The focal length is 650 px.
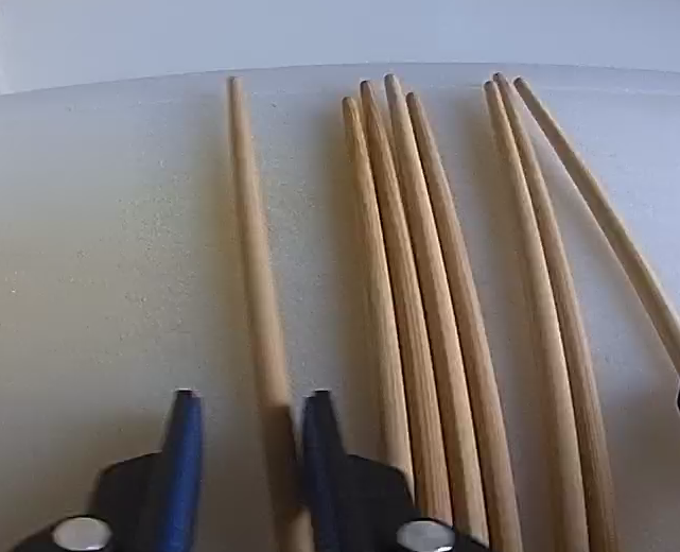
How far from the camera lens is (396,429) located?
0.130 m

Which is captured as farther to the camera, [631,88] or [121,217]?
[631,88]

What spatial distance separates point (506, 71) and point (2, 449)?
19.4 cm

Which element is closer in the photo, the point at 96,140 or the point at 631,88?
the point at 96,140

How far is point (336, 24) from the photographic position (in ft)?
0.760

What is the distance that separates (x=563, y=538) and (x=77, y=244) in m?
0.131

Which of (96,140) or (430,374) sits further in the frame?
(96,140)

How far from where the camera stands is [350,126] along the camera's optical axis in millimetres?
180

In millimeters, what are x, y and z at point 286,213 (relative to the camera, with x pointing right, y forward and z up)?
(-13, 165, 16)

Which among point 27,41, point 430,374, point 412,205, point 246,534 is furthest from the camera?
point 27,41

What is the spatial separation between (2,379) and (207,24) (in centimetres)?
15.3

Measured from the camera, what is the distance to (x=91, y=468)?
0.398 ft

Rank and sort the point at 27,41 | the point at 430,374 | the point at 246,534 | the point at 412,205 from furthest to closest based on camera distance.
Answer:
1. the point at 27,41
2. the point at 412,205
3. the point at 430,374
4. the point at 246,534

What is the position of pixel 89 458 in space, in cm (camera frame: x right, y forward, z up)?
(-5.0, 12.3, -3.8)

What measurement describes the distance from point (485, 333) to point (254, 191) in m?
0.068

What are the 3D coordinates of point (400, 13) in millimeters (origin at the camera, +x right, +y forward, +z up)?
(26, 242, 103)

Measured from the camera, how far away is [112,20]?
222 millimetres

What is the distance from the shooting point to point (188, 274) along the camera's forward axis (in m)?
0.151

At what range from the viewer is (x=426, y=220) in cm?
16.2

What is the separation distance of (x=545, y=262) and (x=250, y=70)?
0.108 meters

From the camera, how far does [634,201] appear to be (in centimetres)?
18.5

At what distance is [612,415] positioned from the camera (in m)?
0.142

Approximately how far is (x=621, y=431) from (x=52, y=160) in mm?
164
